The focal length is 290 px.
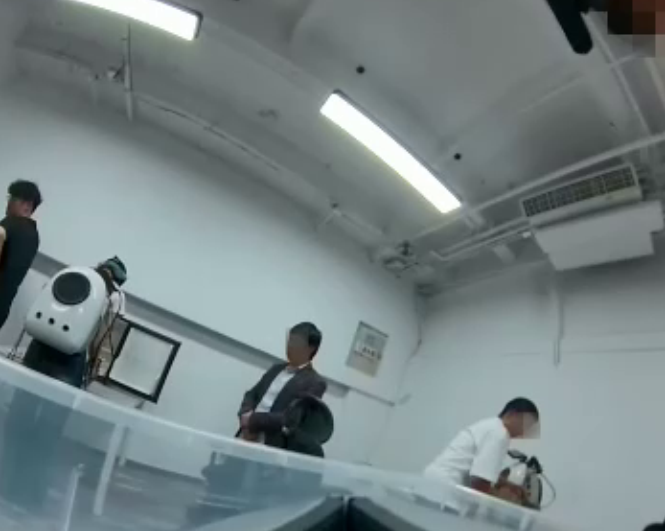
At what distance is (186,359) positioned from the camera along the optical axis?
2333mm

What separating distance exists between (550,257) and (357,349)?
6.878ft

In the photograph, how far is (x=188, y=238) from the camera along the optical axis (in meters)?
2.61

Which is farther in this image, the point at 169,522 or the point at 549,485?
the point at 549,485

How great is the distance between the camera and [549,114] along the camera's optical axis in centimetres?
180.5

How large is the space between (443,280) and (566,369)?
5.903 ft

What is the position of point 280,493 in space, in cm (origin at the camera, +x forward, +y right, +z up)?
(22.8, -5.5, -22.5)

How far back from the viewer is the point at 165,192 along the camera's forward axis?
262.1 centimetres

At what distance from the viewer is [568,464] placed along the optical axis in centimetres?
135.6

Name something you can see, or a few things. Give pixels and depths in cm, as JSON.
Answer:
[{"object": "seated person", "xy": [499, 447], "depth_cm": 109.7}]

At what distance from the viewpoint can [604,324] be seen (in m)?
1.77

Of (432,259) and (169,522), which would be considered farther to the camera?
(432,259)

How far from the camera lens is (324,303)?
3.05 meters

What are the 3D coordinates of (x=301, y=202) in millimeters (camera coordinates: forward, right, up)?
(3225, -328, 690)

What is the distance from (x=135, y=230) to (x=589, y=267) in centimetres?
407.5

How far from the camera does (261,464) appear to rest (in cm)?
23.2

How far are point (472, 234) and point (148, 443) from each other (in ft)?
10.17

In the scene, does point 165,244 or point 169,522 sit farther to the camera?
point 165,244
